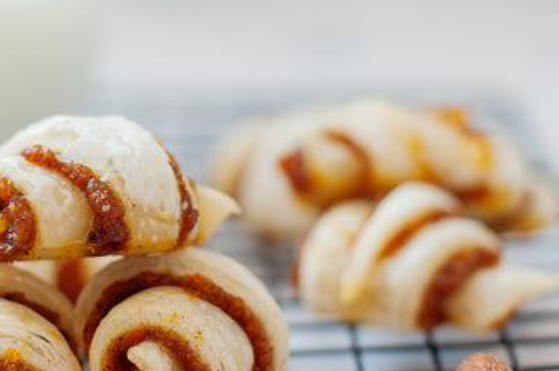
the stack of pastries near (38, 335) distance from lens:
0.41 m.
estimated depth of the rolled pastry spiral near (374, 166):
0.51 m.
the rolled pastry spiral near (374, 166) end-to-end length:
0.09 m.
